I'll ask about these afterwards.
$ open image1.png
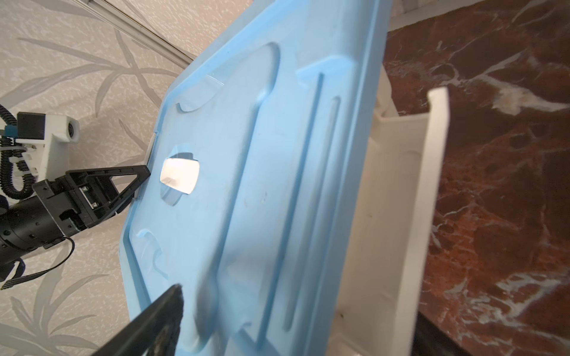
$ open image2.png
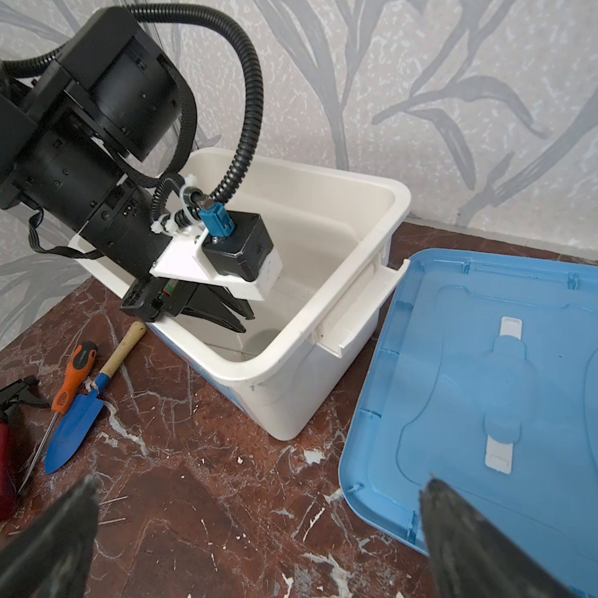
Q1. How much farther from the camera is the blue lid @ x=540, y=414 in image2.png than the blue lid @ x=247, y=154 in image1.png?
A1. 19.1 centimeters

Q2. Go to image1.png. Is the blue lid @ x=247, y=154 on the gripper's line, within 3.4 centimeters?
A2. no

